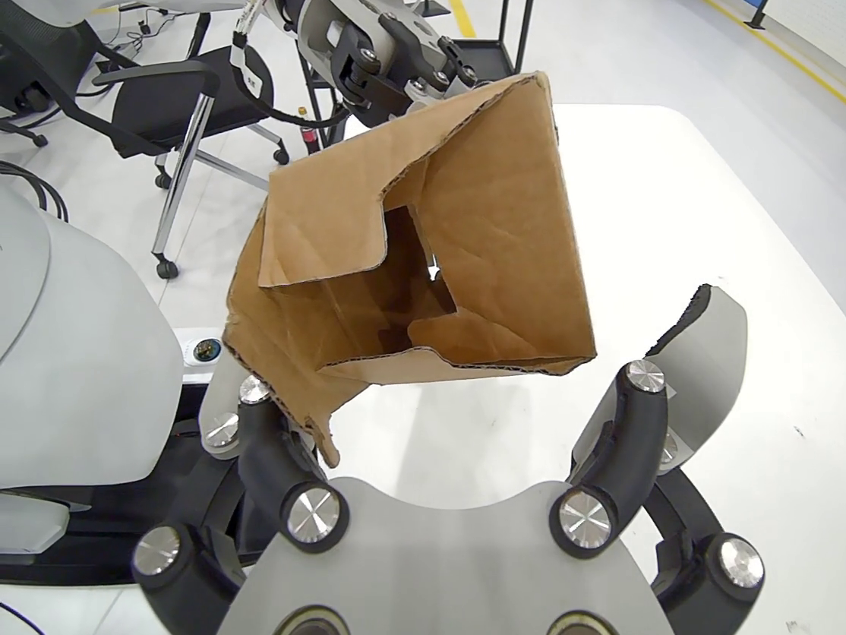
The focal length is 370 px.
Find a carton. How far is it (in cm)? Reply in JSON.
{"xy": [460, 206], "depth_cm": 10.4}
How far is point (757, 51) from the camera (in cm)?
232.8
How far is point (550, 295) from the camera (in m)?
0.106
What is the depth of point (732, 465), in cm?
30.0
